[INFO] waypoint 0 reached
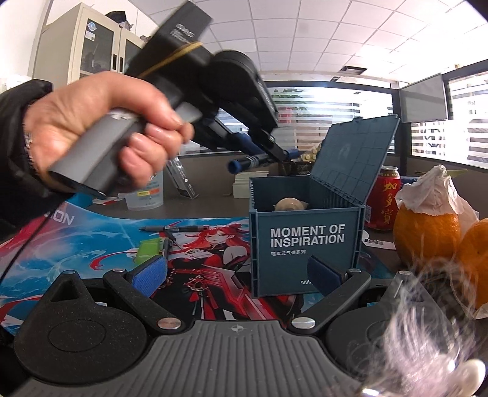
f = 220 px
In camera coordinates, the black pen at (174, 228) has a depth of 16 inches.
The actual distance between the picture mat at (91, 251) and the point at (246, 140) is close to 13 inches.
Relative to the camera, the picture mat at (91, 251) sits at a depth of 13 inches.
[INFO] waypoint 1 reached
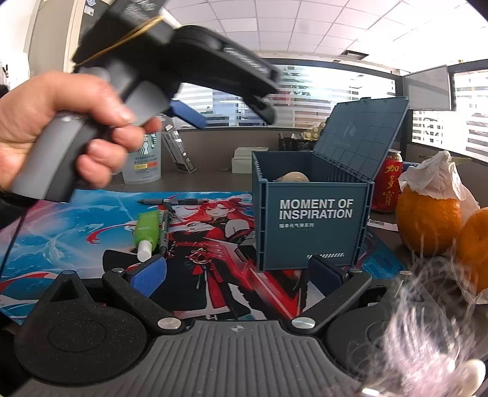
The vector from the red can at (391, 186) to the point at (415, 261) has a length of 6 inches.
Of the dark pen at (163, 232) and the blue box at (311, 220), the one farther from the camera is the dark pen.
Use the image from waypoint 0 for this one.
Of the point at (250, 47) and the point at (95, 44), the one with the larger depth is the point at (250, 47).
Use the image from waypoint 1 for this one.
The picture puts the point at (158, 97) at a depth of 6 inches.
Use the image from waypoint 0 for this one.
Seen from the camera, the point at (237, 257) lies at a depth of 12 inches.
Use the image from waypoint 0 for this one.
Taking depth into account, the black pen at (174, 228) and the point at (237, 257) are 6 inches apart.
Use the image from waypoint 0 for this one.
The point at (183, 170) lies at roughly 26 inches from the camera.
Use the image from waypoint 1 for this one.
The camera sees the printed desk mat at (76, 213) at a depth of 15 inches.
